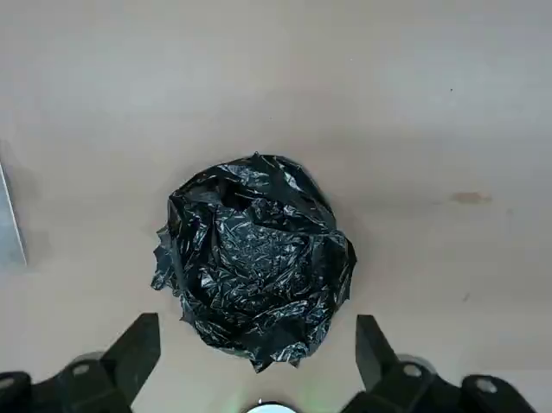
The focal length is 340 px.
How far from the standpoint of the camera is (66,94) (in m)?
0.53

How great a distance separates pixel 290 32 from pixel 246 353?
540 mm

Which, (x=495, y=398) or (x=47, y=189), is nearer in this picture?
(x=495, y=398)

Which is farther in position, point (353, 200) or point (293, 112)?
point (353, 200)

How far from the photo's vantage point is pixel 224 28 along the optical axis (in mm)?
511

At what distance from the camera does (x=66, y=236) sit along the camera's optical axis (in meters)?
0.59

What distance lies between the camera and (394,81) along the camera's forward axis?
539 mm

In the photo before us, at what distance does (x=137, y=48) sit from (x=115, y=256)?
35.4cm

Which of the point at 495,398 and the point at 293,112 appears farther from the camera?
the point at 293,112

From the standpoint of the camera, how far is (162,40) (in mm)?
513

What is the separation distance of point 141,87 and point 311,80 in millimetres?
268

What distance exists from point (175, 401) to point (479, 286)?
665 mm

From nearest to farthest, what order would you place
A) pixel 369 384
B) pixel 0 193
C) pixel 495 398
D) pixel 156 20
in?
pixel 495 398 → pixel 369 384 → pixel 156 20 → pixel 0 193

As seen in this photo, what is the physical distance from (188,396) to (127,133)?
1.786 feet

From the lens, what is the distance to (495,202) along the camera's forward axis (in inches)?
23.64

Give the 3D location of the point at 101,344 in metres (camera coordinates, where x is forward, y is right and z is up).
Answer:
(0.656, -0.345, -0.273)

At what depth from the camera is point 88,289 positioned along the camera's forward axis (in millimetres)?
623

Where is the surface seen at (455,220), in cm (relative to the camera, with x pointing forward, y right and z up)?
(60.8, 32.8, -2.6)

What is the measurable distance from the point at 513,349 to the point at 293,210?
0.59m

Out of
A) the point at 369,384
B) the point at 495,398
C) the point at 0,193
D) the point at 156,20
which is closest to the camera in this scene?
the point at 495,398

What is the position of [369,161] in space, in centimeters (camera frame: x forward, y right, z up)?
(57.3, 16.0, 7.7)

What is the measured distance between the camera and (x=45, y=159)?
55.6cm

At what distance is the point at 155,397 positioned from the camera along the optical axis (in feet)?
2.29
